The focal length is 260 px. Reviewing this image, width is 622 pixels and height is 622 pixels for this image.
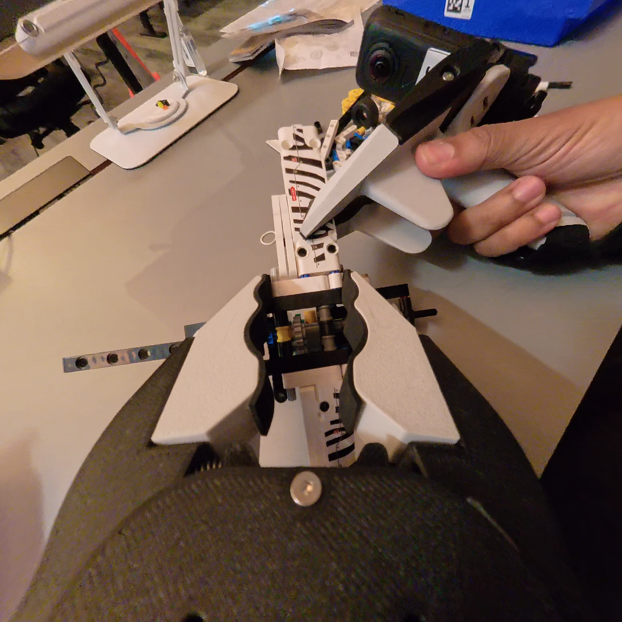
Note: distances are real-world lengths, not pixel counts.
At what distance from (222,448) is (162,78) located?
2.315 feet

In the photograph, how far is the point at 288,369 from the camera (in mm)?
128

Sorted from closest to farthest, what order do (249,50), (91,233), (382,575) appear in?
1. (382,575)
2. (91,233)
3. (249,50)

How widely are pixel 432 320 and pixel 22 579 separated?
1.022 feet

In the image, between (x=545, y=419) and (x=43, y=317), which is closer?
(x=545, y=419)

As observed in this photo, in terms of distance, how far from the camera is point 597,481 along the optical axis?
131 millimetres

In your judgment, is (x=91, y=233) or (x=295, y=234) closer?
(x=295, y=234)

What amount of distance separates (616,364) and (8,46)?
0.549 m

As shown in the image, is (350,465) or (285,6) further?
(285,6)

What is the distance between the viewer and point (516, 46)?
322mm

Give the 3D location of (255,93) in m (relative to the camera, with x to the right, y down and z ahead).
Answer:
(-0.086, -0.336, 0.404)

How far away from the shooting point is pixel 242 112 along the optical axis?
1.260 feet

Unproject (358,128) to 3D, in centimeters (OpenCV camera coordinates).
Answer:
(5.5, -21.2, 30.3)

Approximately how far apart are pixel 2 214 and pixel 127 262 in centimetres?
29.2

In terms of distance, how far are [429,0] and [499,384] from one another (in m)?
0.516

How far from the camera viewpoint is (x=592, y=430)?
0.141 m

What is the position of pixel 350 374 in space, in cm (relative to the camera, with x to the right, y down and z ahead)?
(1.2, 1.9, 7.7)

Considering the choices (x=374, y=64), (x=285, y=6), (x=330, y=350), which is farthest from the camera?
(x=285, y=6)

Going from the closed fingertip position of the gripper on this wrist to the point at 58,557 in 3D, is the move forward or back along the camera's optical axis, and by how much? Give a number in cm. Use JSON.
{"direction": "back", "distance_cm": 10.8}

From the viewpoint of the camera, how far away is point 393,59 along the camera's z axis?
18.4cm

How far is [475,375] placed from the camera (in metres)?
0.166

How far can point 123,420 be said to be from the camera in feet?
0.217

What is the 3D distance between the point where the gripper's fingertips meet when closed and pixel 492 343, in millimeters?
126

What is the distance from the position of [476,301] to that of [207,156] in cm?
36.0

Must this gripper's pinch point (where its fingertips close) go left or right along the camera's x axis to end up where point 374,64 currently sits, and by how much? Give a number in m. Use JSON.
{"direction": "right", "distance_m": 0.046}

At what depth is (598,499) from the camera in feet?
0.418

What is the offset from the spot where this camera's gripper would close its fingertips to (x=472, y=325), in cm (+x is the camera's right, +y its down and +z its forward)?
(11.2, 2.4, 2.8)
